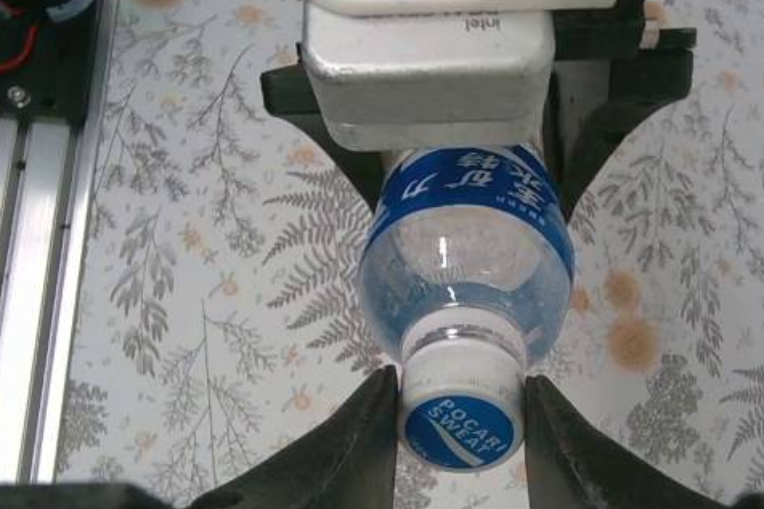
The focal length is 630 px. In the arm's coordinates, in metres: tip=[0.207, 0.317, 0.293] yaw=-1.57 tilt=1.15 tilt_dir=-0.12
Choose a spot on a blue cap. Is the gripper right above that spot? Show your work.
Blue cap: at (463, 411)
Going straight down, the gripper lands at: (462, 388)
Gap right in the image: about -0.002 m
Gap up in the image: about -0.007 m
Image right, in the arm's axes = (cos(yaw), sin(yaw)) = (cos(-1.57), sin(-1.57)) = (0.001, -1.000)
Image up, in the arm's axes = (-sin(yaw), cos(yaw)) = (1.000, 0.001)
Move = gap right * image right + gap up * image up = -0.002 * (0.001, -1.000) + (-0.007) * (1.000, 0.001) = (-0.007, 0.002) m
Target = tip + move = (0.207, 0.317) + (-0.007, 0.002) = (0.200, 0.319) m
Length of the move = sqrt((-0.007)^2 + 0.002^2) = 0.007 m
Lined up (within 0.02 m)? 0.007 < 0.02, so yes
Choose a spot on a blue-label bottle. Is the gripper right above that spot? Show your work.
Blue-label bottle: at (467, 238)
Going straight down, the gripper lands at: (462, 388)
Gap right in the image: about 0.002 m
Gap up in the image: about 0.040 m
Image right, in the arm's axes = (cos(yaw), sin(yaw)) = (cos(-1.57), sin(-1.57)) = (0.001, -1.000)
Image up, in the arm's axes = (-sin(yaw), cos(yaw)) = (1.000, 0.001)
Move = gap right * image right + gap up * image up = 0.002 * (0.001, -1.000) + 0.040 * (1.000, 0.001) = (0.040, -0.002) m
Target = tip + move = (0.207, 0.317) + (0.040, -0.002) = (0.247, 0.315) m
Length of the move = sqrt(0.040^2 + (-0.002)^2) = 0.040 m
Lined up (within 0.02 m)? 0.040 >= 0.02, so no
